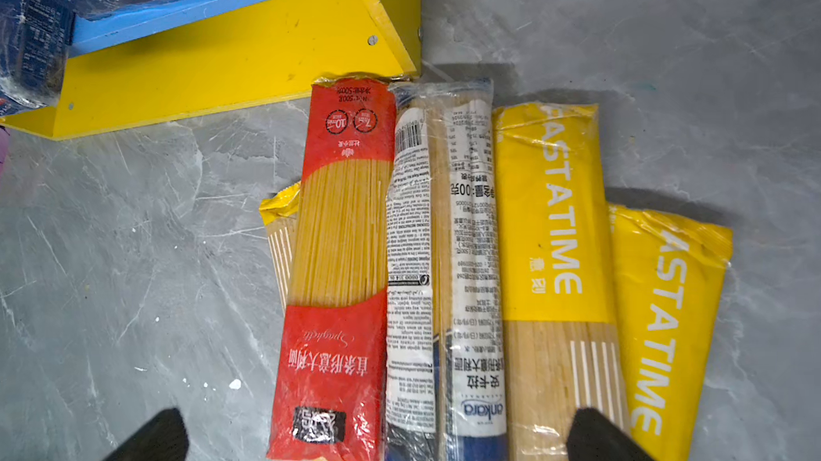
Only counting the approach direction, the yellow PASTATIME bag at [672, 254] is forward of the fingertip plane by 14cm.
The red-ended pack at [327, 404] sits 19cm from the gripper's fingertips.
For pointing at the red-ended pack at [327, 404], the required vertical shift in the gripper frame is down.
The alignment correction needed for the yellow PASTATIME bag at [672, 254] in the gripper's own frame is 18cm right and 5cm down.
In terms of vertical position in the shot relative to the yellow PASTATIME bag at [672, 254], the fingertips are further down.
